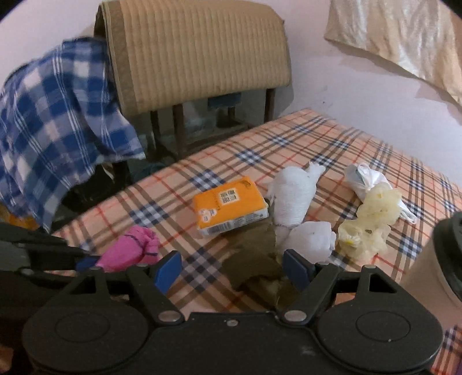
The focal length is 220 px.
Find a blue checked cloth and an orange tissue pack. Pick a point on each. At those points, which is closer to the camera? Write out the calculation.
Blue checked cloth: at (58, 121), depth ≈ 44.7 cm
Orange tissue pack: at (229, 206), depth ≈ 23.4 cm
Comparison: 23.4 < 44.7
Closer to the camera: orange tissue pack
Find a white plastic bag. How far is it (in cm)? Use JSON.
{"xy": [364, 179], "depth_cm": 25.9}
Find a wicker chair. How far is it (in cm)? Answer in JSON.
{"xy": [199, 52], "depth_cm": 61.3}
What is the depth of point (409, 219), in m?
0.228
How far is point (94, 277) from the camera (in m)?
0.072
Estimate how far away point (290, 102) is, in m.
1.099
